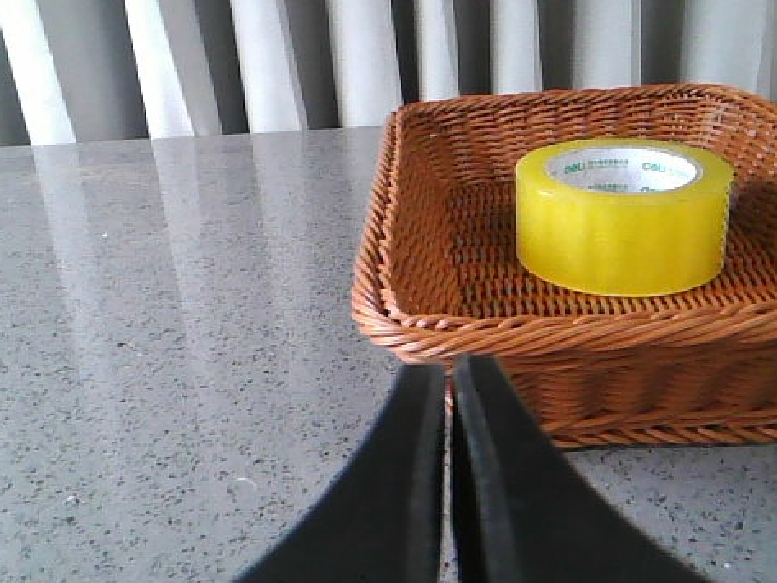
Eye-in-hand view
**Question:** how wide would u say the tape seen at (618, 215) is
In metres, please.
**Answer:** 0.106 metres.

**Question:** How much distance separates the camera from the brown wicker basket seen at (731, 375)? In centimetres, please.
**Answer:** 28.7 centimetres.

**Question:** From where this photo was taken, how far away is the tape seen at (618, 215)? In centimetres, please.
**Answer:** 38.0 centimetres.

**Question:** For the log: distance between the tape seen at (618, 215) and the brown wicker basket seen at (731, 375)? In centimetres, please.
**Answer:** 11.0 centimetres.

